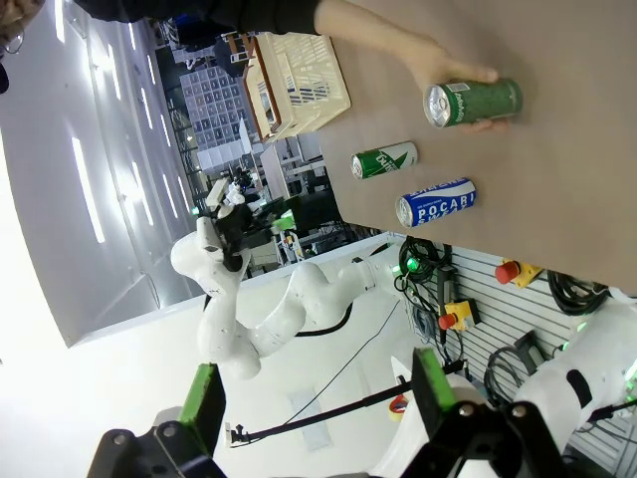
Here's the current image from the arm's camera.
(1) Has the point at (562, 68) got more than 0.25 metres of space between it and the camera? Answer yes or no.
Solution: yes
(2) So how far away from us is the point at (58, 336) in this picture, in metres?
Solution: 1.56
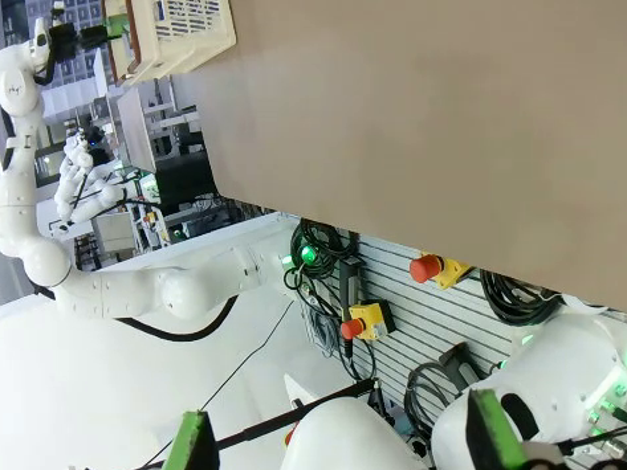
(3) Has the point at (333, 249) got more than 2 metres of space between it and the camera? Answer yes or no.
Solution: no
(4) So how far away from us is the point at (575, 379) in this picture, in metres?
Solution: 0.49
